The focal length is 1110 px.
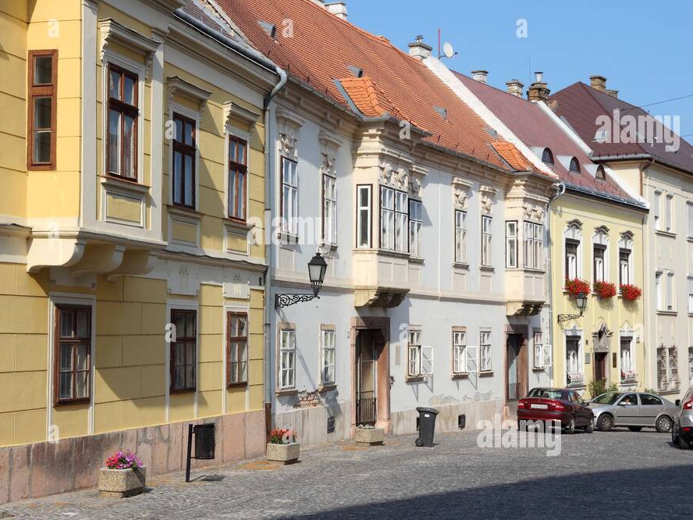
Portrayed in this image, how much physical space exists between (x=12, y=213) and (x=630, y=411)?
26.0 meters

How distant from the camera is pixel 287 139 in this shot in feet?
79.1

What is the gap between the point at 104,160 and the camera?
1542cm

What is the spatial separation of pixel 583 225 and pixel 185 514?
1191 inches

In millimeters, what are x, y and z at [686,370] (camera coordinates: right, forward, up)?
(15106, 50347, -4919)

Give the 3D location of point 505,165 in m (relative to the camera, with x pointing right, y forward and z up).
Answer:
(5.18, 36.69, 3.07)

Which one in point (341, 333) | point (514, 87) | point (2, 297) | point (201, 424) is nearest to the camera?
point (2, 297)

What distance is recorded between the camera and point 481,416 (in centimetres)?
3479

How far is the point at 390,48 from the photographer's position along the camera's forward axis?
123 feet

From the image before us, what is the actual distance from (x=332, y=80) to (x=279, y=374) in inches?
326

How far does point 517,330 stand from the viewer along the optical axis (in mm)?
37644

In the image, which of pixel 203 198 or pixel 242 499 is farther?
pixel 203 198

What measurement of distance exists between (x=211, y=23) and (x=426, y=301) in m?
12.1

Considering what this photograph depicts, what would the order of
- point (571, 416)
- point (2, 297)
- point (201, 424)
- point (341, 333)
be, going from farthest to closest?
point (571, 416), point (341, 333), point (201, 424), point (2, 297)

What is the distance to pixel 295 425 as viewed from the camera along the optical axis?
23964mm

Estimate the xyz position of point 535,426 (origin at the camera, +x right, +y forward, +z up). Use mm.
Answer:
(5715, 33961, -5041)

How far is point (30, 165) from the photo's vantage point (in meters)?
15.0

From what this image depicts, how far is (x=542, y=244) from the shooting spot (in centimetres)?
3882

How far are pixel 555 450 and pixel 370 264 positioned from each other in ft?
20.4

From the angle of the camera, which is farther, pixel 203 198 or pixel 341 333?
pixel 341 333

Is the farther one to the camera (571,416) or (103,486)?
(571,416)

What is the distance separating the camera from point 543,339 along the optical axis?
3920 centimetres

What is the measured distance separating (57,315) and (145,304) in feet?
8.55
